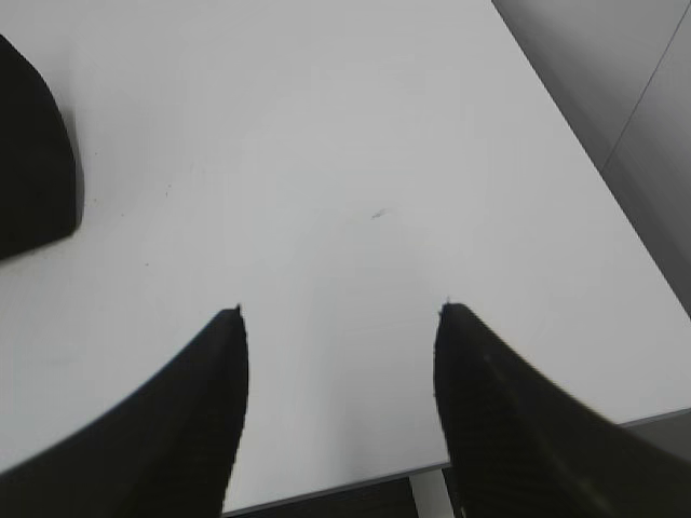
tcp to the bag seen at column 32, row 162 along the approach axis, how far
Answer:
10.0 in ahead.
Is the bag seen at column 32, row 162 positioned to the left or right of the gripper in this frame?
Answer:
left
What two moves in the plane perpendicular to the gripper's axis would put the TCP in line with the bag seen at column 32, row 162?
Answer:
Shift 8.0 in to the left and 1.1 in down.
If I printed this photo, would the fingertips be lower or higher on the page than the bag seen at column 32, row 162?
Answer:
The fingertips are lower in the photo.
